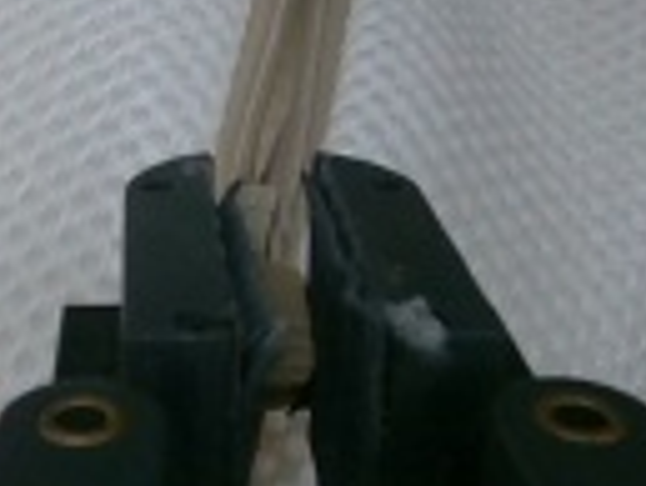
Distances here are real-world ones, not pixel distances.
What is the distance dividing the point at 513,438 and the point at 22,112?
0.11 m

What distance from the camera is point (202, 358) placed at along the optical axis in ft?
0.26

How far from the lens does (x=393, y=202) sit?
9.6 centimetres

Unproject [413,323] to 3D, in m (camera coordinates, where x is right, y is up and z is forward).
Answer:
(0.006, -0.006, 0.079)

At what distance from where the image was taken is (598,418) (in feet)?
0.24

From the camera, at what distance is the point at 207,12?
165 mm

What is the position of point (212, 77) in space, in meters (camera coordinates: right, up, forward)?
(-0.017, 0.025, 0.161)

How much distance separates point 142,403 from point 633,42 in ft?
0.42

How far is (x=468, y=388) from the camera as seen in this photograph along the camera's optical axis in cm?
7.7

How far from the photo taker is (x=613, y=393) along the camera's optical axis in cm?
7.7

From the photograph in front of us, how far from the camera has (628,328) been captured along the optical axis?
0.16 m

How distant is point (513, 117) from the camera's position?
16.6 cm

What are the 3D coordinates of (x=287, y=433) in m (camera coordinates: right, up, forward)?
(-0.004, -0.021, 0.122)

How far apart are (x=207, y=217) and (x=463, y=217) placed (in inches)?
2.45

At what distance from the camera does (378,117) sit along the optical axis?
0.512 ft
